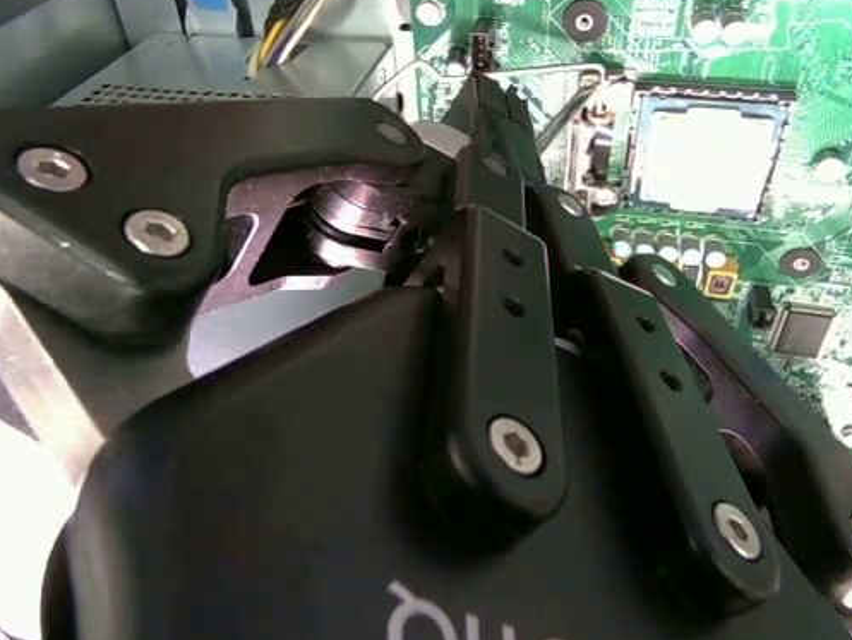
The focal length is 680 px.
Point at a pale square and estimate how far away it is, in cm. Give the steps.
Location: (707, 156)
Edges: (633, 147), (773, 161)
Span in the image = sqrt((773 - 633)^2 + (161 - 147)^2) = 141 px
Physical span ≈ 3.9 cm
Depth = focal length * physical span / span in the image = 680 * 3.9 / 141 = 18.8 cm
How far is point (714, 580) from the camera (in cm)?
6.7
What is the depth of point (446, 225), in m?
0.112
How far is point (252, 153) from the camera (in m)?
0.094
